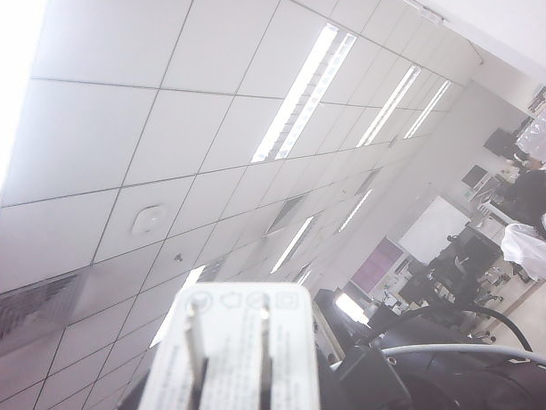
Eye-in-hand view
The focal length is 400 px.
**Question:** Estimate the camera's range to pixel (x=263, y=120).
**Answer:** Roughly 9 ft.

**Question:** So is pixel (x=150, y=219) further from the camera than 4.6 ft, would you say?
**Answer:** yes

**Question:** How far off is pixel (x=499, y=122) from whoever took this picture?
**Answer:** Depth: 23 ft.

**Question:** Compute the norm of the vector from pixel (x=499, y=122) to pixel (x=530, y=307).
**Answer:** Straight line: 11 ft.

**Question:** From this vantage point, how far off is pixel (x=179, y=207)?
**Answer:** 9 ft, roughly.

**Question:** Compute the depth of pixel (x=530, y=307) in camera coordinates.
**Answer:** It's roughly 17 ft from the lens.

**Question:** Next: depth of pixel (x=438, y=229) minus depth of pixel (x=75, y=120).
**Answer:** By about 19 ft.

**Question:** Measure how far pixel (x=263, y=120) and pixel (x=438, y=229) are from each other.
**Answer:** 18 ft

